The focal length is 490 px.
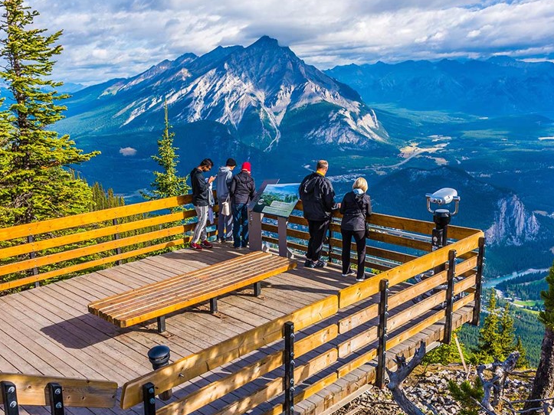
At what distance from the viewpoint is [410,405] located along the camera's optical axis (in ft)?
20.8

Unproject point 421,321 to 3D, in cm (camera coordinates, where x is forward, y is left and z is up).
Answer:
(769, -226, -180)

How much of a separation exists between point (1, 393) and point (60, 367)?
11.3ft

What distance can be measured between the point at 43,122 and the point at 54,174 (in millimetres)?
2094

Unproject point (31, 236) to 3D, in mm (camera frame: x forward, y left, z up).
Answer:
(9179, 4705, -552)

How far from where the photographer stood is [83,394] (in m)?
3.57

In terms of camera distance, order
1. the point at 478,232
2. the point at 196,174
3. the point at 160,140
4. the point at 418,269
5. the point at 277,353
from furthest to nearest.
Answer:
the point at 160,140 → the point at 196,174 → the point at 478,232 → the point at 418,269 → the point at 277,353

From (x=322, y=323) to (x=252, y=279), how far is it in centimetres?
134

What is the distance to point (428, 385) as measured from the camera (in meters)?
10.6

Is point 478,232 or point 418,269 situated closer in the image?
point 418,269

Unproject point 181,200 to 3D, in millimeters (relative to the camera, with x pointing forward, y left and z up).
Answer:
(11385, 2235, 150)

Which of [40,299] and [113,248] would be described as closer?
[40,299]

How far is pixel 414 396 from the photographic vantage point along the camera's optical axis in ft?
32.8

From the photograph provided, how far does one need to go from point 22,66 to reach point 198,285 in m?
15.7

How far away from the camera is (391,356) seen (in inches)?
277

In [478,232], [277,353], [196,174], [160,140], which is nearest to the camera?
[277,353]

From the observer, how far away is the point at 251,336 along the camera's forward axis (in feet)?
16.1

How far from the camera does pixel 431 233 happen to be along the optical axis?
940 cm

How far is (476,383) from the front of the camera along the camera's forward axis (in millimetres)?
5773

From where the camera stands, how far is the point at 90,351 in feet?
22.0

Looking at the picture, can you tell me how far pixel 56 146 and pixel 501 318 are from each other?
114ft

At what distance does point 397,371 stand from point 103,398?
13.4 feet

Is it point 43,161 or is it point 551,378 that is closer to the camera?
point 551,378
